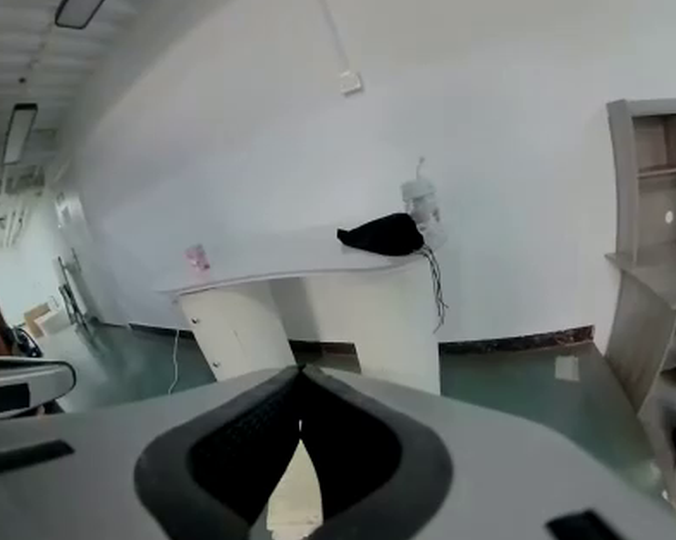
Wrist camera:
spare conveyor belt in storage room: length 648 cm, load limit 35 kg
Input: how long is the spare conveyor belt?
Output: The spare conveyor belt is 648 cm long.
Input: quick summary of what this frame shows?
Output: A wrist-camera view over dark gripper jaws of a white desk against a white wall, with a black drawstring pouch, a clear plastic container and a small pink item on it, and a grey shelving unit off to the right.
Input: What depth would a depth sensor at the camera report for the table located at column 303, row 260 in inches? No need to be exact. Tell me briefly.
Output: Its depth is about 30 inches.
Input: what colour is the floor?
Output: Dark green
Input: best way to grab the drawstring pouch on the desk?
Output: Pinch the fabric body from above and keep the dangling cords clear of the jaws.
